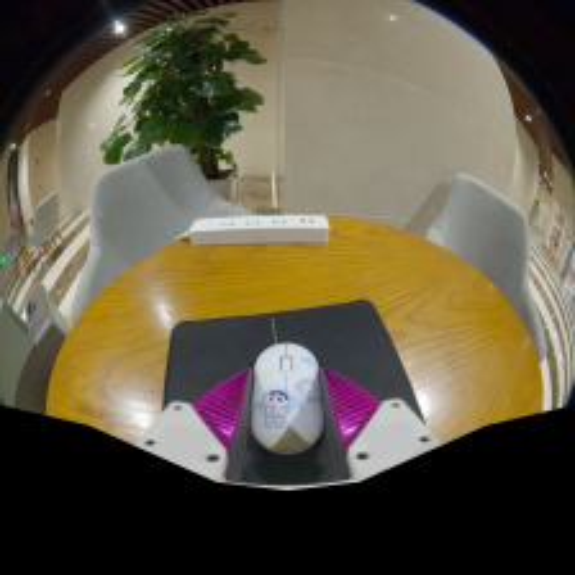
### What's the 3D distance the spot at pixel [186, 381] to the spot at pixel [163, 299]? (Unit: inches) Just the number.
5

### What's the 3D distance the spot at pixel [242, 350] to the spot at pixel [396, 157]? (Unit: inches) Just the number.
34

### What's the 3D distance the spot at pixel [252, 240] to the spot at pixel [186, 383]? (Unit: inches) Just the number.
10

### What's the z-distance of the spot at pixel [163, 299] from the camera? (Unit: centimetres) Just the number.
27

